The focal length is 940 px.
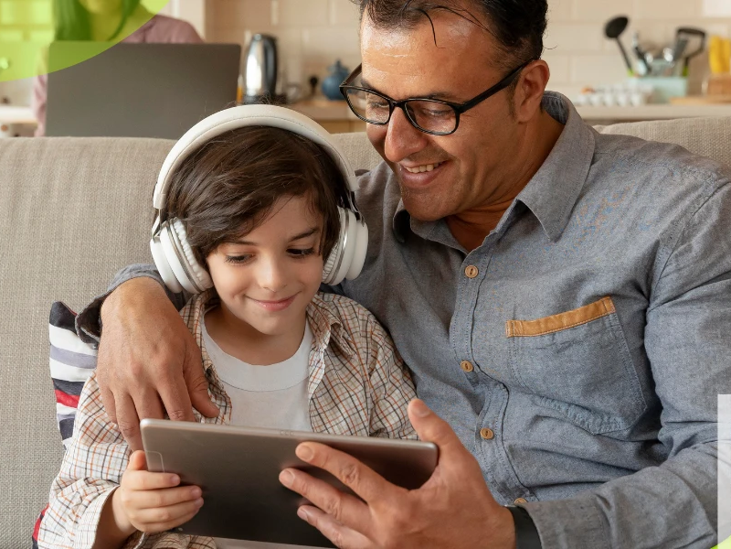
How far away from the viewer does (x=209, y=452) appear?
0.92m

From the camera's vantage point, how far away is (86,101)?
2.08 m

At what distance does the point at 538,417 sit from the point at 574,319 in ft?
0.49

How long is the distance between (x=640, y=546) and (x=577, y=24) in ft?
12.4

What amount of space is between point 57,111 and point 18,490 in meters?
0.95

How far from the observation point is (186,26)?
125 inches

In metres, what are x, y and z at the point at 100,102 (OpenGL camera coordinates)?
(-0.59, 0.38, -2.08)

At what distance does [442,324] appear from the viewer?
133cm

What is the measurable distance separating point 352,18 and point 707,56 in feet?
5.49

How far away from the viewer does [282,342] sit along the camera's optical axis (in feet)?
4.33

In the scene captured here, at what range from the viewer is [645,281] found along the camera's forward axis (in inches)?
46.8

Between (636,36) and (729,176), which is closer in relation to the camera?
(729,176)

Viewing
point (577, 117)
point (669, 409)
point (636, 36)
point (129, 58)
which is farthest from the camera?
point (636, 36)

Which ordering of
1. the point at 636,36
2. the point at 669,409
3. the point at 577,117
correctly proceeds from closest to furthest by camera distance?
the point at 669,409 → the point at 577,117 → the point at 636,36

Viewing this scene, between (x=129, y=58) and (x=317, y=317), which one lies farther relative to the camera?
(x=129, y=58)

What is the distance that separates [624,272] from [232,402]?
1.76 ft

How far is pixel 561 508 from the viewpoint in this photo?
102 cm

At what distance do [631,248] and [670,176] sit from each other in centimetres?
12

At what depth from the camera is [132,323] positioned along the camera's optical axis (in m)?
1.15

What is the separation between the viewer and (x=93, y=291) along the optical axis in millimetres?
1502

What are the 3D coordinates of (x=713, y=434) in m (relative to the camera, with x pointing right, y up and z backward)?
(0.40, -0.18, -1.08)

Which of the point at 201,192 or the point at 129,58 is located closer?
the point at 201,192

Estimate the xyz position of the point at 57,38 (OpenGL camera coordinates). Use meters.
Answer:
(-0.15, 0.11, -0.44)
